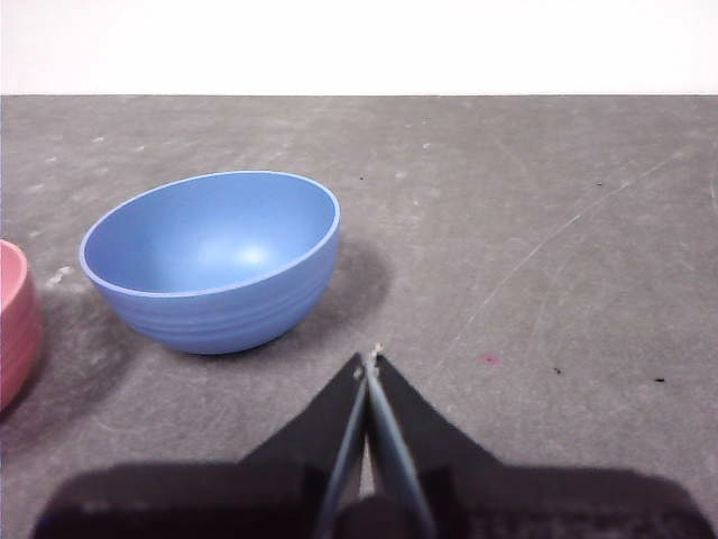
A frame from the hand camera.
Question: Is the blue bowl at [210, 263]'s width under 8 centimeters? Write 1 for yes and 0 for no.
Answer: 0

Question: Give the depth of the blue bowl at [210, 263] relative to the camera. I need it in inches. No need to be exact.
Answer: 14 inches.

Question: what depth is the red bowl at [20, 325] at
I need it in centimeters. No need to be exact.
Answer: 25 centimeters.

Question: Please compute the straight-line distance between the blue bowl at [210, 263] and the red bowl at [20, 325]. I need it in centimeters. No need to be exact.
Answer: 13 centimeters.

